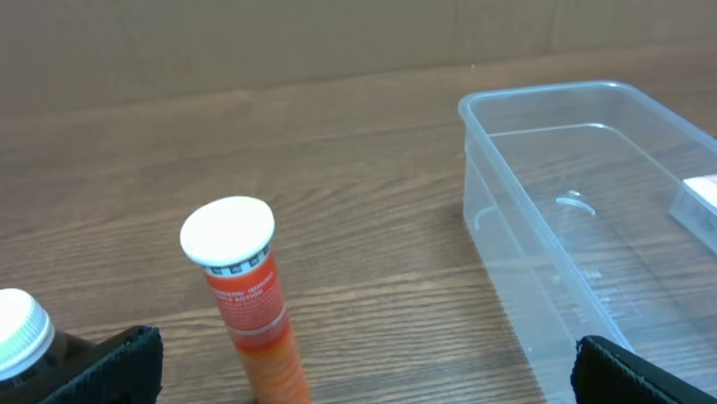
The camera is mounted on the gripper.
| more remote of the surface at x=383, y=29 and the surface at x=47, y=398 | the surface at x=383, y=29 |
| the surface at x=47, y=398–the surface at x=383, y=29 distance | 571 mm |
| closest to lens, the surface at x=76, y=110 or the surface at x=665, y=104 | the surface at x=665, y=104 |
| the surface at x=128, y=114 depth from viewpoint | 546 mm |
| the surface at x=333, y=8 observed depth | 544 mm |
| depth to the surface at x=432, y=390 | 244 mm |
